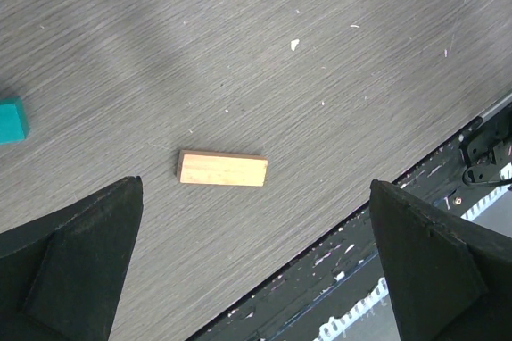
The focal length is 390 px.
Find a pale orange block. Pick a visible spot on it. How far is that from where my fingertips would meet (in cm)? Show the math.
Where the fingertips would meet: pixel (254, 184), depth ≈ 14.9 cm
Pale orange block: pixel (204, 167), depth ≈ 31.4 cm
Ahead = object depth - fingertip depth = 31.4 - 14.9 = 16.5 cm
Right of the fingertips ≈ -4.3 cm
Down from the fingertips ≈ 0.6 cm
Distance = sqrt(ahead^2 + right^2 + down^2) = sqrt(16.5^2 + (-4.3)^2 + 0.6^2) = 17.1 cm
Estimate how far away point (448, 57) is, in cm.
41.3
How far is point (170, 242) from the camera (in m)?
0.33
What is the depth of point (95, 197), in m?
0.12
